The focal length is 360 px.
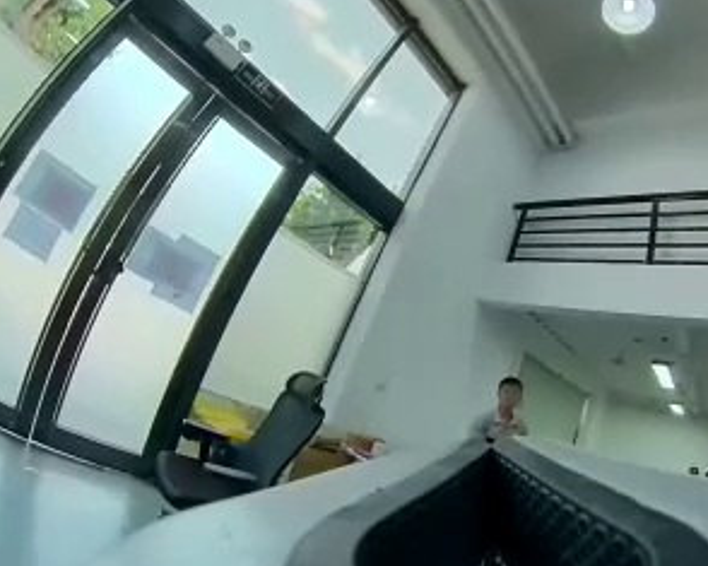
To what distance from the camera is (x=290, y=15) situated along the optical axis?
2.68 metres

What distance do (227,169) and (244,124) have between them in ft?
1.15

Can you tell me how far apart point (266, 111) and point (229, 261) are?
1.07m

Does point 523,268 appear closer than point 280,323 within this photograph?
No

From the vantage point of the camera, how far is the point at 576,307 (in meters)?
2.76

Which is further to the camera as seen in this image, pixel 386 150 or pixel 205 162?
pixel 386 150

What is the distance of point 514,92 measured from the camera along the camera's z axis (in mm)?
3648

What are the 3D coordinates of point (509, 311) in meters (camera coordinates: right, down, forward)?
(1.760, 0.356, 3.946)

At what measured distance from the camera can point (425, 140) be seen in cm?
361.1

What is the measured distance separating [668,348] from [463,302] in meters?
2.27

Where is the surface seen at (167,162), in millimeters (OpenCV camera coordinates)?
(-1226, -733, 2338)

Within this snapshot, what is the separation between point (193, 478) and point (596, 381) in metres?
5.11

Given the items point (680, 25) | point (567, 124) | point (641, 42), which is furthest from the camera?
point (567, 124)

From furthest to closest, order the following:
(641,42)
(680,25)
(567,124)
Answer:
1. (567,124)
2. (641,42)
3. (680,25)

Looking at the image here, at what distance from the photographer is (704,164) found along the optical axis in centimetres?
234.0

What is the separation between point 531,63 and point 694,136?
2.01 metres

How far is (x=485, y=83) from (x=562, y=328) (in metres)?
3.01

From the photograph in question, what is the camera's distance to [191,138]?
2.40m

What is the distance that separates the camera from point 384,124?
3.31 m

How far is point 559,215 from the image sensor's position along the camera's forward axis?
138.27 inches

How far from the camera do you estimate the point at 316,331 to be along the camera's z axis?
3.01 m

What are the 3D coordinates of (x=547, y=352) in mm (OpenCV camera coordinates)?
(2406, 944, 4162)

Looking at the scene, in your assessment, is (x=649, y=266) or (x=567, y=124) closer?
(x=649, y=266)
